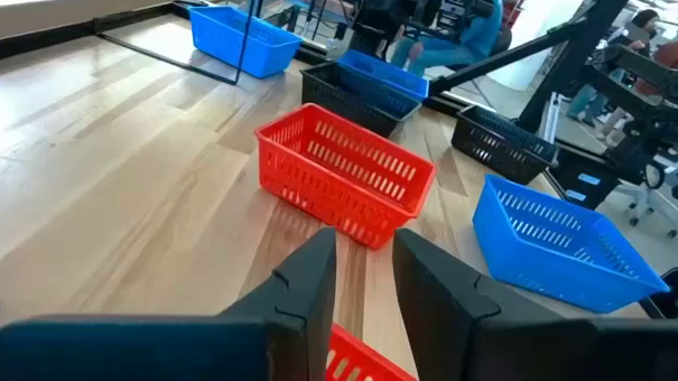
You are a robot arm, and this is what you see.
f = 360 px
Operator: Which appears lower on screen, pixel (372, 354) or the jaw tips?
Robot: Pixel (372, 354) is lower in the 2D image.
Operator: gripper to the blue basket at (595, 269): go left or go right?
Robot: Going by the photo, right.
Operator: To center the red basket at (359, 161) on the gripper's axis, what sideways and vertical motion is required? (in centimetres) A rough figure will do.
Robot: Shift 1 centimetre right and 6 centimetres down.
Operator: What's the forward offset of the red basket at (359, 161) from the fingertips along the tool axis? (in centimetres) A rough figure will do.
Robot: Looks like 29 centimetres.
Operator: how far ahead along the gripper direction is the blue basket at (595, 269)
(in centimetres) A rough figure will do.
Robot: Something like 18 centimetres.
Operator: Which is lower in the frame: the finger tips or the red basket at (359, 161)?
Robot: In the frame, the finger tips appear lower than the red basket at (359, 161).
